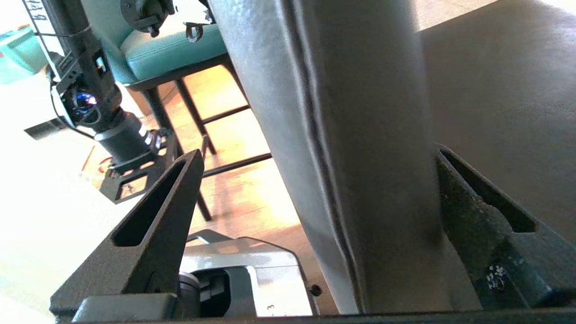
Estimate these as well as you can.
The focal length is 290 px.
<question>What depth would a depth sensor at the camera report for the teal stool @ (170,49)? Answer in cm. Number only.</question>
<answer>66.6</answer>
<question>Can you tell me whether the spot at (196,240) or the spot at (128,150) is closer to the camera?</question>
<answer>spot at (128,150)</answer>
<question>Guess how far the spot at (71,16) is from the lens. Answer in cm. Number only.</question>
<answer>41.2</answer>
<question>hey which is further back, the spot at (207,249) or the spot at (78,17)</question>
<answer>spot at (207,249)</answer>
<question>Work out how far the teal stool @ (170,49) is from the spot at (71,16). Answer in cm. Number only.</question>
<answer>26.2</answer>
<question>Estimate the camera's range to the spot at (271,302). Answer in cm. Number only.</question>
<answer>52.5</answer>
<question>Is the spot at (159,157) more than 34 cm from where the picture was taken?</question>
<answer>yes</answer>
